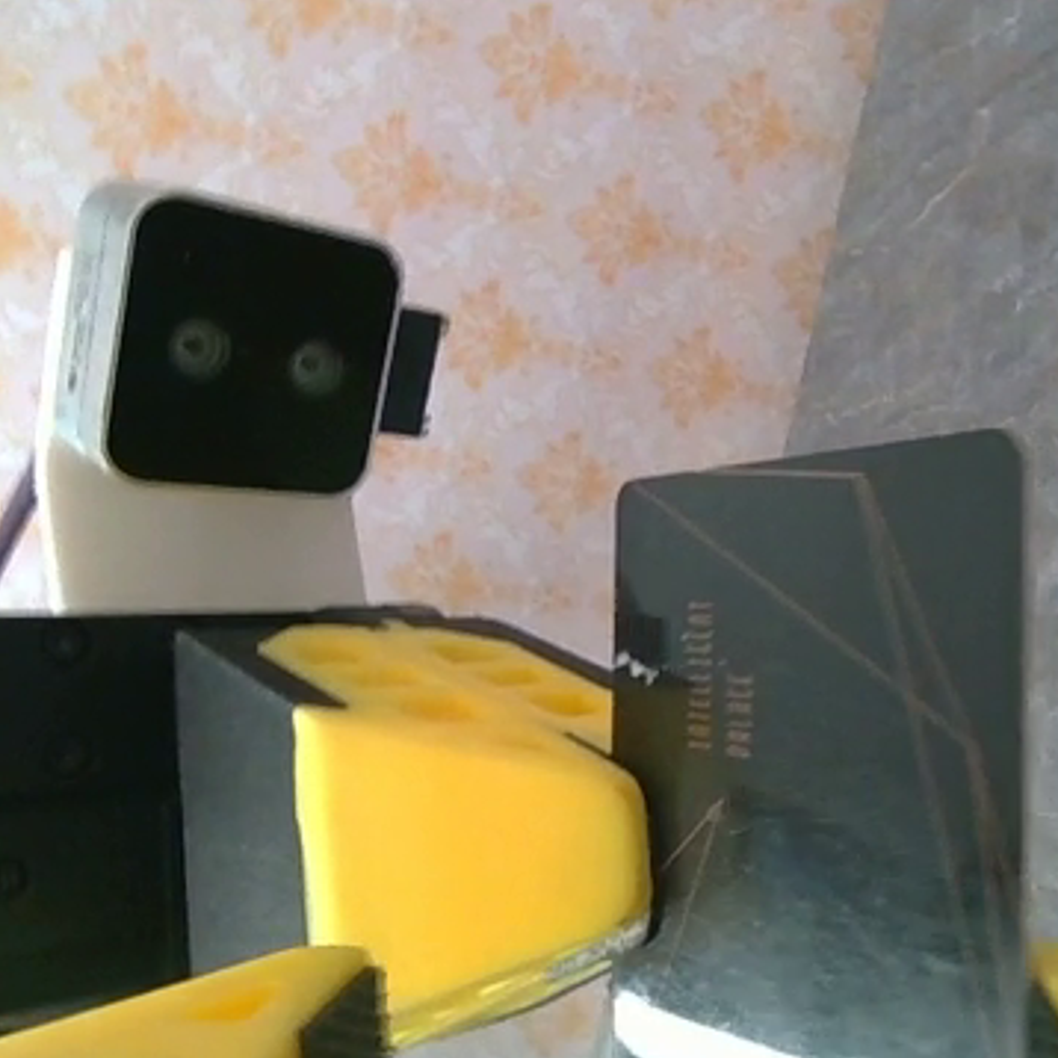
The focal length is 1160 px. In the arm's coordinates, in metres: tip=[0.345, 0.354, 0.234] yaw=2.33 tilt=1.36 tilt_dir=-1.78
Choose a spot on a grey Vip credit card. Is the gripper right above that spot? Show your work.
Grey Vip credit card: at (820, 1012)
Spot straight below the gripper: (844, 1002)
Offset right in the image ≈ -0.004 m
Offset up in the image ≈ -0.001 m
Image right, in the arm's axes = (cos(yaw), sin(yaw)) = (cos(2.33), sin(2.33)) = (-0.688, 0.725)
Image up, in the arm's axes = (-sin(yaw), cos(yaw)) = (-0.725, -0.688)
Move = offset right × image right + offset up × image up = -0.004 × (-0.688, 0.725) + (-0.001) × (-0.725, -0.688) = (0.003, -0.002) m
Target = tip + move = (0.345, 0.354) + (0.003, -0.002) = (0.348, 0.352) m
Distance to move = √(0.003² + (-0.002)²) = 0.004 m
Lined up (within 0.02 m)? 0.004 < 0.02, so yes
